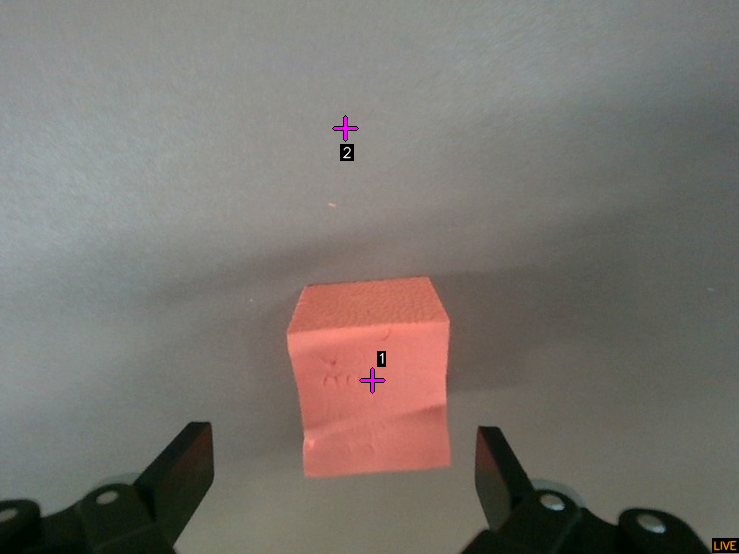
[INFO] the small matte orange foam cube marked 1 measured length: 8.1 cm.
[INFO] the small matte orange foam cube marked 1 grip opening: 5.6 cm.
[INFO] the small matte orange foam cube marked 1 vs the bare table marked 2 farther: The bare table.
